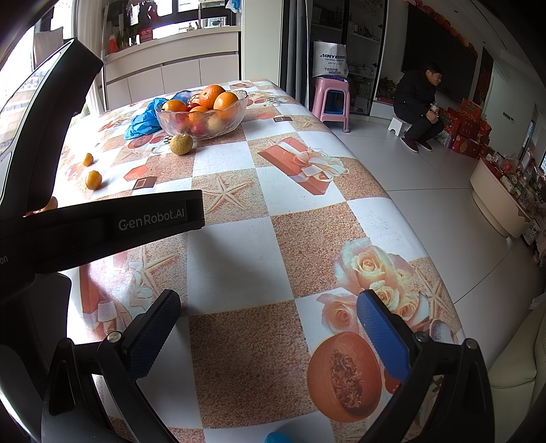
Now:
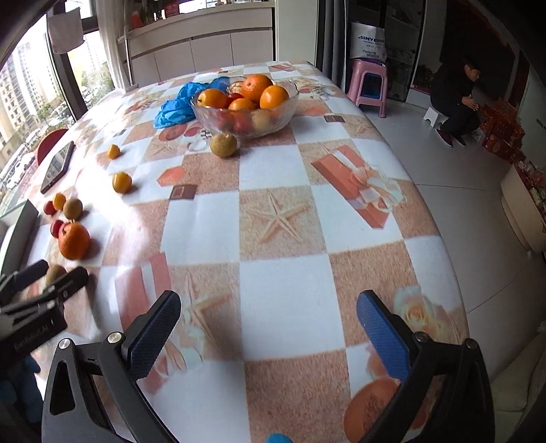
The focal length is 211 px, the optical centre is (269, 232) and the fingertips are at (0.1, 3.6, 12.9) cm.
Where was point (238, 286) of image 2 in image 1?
[186, 248]
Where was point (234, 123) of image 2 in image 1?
[191, 126]
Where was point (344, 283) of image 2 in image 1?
[287, 239]
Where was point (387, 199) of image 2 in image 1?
[328, 172]
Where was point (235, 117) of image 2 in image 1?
[192, 121]
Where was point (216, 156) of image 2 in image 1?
[175, 155]
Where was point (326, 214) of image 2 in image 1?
[269, 187]
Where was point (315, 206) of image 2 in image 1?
[259, 182]
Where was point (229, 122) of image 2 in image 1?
[187, 125]
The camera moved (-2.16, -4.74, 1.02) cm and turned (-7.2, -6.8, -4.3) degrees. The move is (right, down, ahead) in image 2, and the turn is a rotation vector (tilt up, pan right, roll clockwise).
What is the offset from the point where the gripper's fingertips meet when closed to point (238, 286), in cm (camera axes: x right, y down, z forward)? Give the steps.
In image 1: (186, 248)
Lens distortion: small
Corrected for the turn = (186, 248) rotated by (7.2, 6.8, 4.3) degrees = (214, 216)
Parallax in y = 216 - 286 = -70 px
Pixels from centre = 216 - 232 = -16 px
Depth = (focal length * move down - pixels from centre * move ahead) / parallax = (211 * (-4.74) - (-16) * 1.02) / (-70) = (-1000.14 - (-16.32)) / (-70) = -983.82 / (-70) = 14.1 cm
Right of the camera = (x - centre x) * depth / focal length = (238 - 269) * 14.1 / 211 = -2.1 cm
Down from the camera = (y - centre y) * depth / focal length = (286 - 232) * 14.1 / 211 = 3.6 cm
Offset = (right, down, depth) - fingertips = (-2.1, 3.6, 14.1) - (0.1, 3.6, 12.9) = (-2.2, 0.0, 1.2) cm
If I closed now, would that point be between the fingertips? maybe
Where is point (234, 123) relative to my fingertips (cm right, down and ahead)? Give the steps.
In image 1: (191, 126)
Lens distortion: too large to triangulate
Depth by eye: about 19.0 cm
Right of the camera: about -3.5 cm
Down from the camera: about -10.9 cm
Offset = (right, down, depth) - fingertips = (-3.5, -10.9, 19.0) - (0.1, 3.6, 12.9) = (-3.6, -14.5, 6.1) cm
If I closed now, would that point be between the fingertips? no
